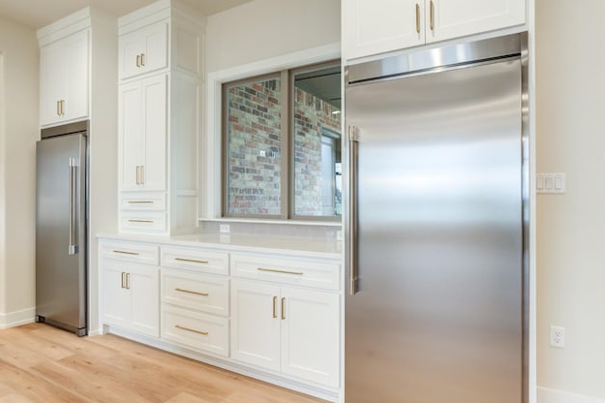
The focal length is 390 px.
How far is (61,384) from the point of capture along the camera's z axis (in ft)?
8.06

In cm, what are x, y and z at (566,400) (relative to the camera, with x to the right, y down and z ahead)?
(141, 106, 208)

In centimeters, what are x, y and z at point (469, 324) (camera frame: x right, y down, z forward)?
(75, 55, 175)

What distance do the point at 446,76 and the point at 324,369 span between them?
1687 mm

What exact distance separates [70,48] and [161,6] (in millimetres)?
1006

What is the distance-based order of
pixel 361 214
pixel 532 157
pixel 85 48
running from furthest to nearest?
1. pixel 85 48
2. pixel 361 214
3. pixel 532 157

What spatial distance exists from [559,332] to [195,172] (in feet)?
9.44

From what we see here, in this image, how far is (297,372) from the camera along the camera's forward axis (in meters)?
2.32

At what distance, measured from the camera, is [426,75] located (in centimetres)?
185

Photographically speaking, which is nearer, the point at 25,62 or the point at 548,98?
the point at 548,98

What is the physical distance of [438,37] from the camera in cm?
184

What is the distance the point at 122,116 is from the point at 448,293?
10.2 feet

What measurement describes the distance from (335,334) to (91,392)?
1.52 metres

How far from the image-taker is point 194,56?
342 cm

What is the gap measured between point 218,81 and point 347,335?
98.0 inches

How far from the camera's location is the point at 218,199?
3538mm

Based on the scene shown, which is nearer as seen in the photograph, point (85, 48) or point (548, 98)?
point (548, 98)

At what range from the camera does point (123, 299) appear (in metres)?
3.22

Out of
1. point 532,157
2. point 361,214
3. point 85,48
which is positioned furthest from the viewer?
point 85,48

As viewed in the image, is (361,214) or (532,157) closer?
(532,157)

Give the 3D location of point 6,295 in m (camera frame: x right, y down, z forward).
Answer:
(-2.69, 0.86, 3.53)

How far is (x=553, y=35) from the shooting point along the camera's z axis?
2106 mm

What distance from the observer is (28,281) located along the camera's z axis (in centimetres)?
369
